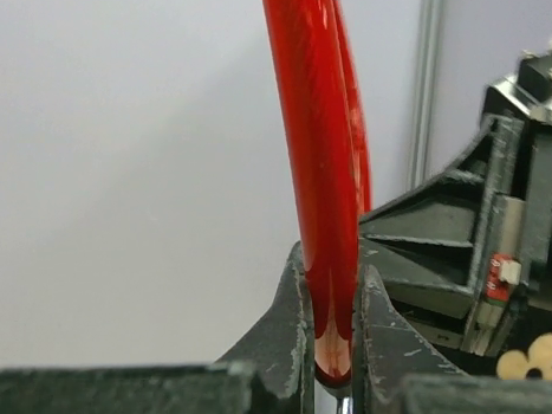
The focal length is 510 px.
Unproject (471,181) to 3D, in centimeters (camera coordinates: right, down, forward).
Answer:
(8.8, -1.1, 22.1)

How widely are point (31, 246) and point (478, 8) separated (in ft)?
2.596

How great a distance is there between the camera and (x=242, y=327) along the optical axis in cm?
79.0

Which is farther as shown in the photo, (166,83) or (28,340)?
(166,83)

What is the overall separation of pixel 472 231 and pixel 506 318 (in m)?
0.040

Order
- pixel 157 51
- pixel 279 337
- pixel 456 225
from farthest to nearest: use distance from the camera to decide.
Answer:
pixel 157 51 > pixel 456 225 > pixel 279 337

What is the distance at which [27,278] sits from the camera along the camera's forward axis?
1.944ft

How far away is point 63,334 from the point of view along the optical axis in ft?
2.048

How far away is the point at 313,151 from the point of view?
0.103 metres

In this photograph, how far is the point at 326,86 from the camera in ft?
0.322

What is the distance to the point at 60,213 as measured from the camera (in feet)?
1.978

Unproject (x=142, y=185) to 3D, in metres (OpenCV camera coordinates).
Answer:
(-0.163, -0.027, 0.657)

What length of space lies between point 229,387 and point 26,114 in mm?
595

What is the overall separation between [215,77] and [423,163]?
1.551ft

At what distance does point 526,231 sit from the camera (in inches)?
7.44

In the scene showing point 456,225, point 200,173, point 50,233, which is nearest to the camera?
point 456,225

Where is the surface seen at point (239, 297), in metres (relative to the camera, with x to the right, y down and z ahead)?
(-0.052, 0.135, 0.777)

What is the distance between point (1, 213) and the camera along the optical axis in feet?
1.858

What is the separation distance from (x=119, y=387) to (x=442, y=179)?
209 mm

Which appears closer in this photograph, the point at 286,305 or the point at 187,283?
the point at 286,305

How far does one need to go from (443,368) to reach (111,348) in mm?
650

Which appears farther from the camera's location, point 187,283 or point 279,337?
point 187,283

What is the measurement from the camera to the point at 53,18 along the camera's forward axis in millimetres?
567
